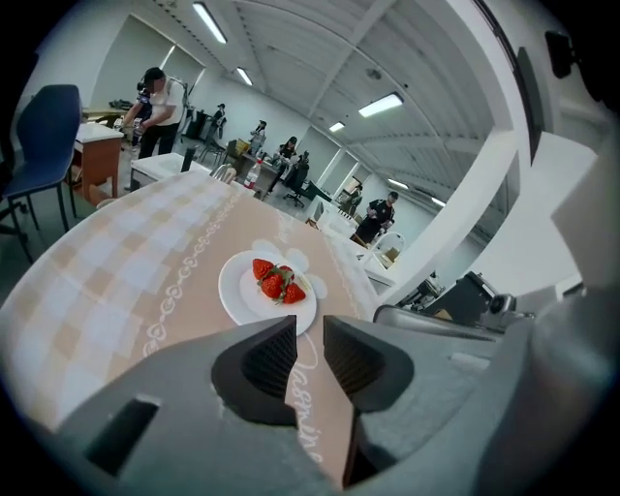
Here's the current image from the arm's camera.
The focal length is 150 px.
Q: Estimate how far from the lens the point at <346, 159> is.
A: approximately 482.2 cm
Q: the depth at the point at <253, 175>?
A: approximately 84.6 cm
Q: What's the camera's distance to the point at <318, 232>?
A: approximately 51.3 cm
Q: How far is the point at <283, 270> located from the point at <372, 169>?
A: approximately 600.5 cm
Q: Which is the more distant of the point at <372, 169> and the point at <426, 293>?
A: the point at <372, 169>
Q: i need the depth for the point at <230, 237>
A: approximately 25.1 cm
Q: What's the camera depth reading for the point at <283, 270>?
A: approximately 21.6 cm
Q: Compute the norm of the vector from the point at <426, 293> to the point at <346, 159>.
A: approximately 487.4 cm
